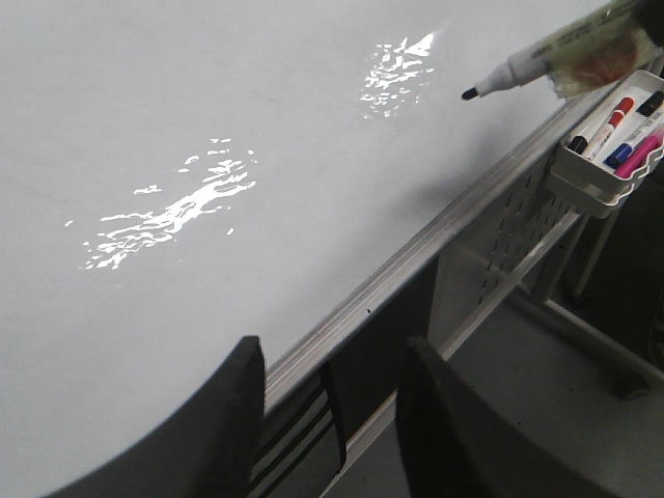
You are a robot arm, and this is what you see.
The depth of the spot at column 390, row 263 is 32.3 cm.
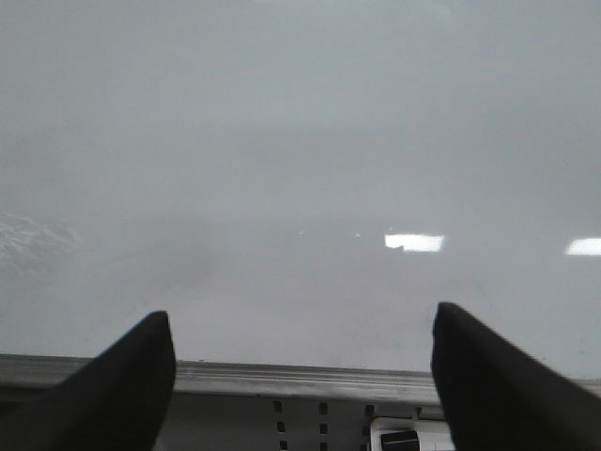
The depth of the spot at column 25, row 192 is 29.3 cm.
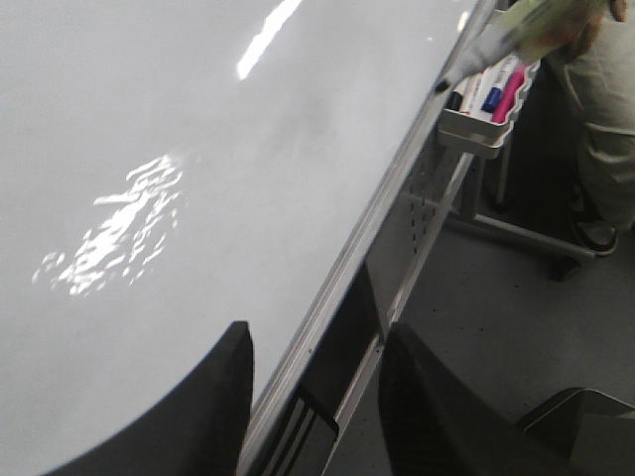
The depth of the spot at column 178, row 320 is 28.9 cm.
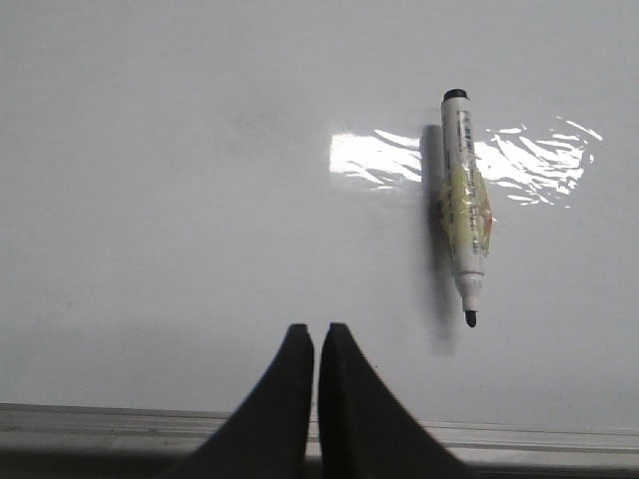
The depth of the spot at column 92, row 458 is 21.7 cm.
